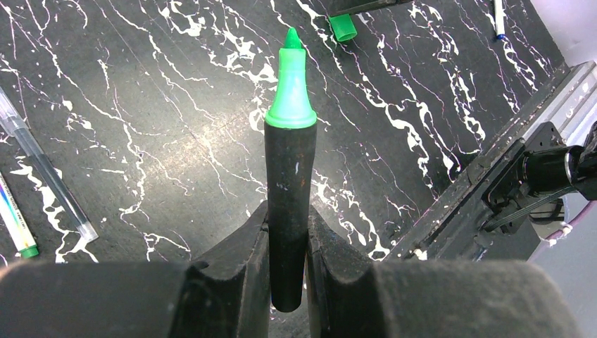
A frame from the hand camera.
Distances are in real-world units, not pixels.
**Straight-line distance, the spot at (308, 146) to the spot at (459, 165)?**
0.381 m

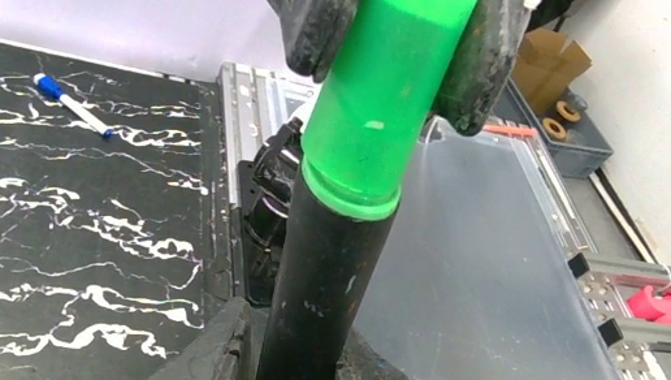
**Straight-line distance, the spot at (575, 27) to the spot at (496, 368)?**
2.808 m

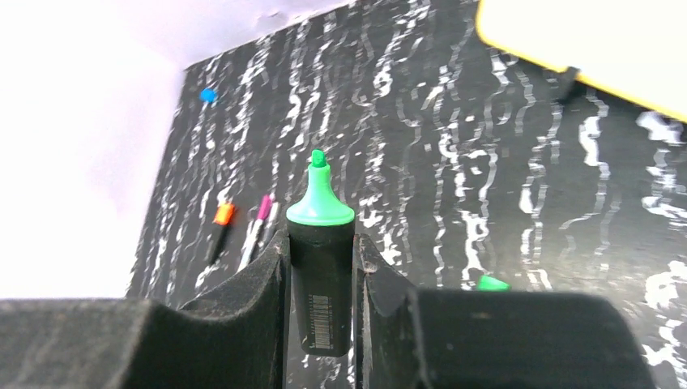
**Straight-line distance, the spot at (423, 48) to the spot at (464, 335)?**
0.513 m

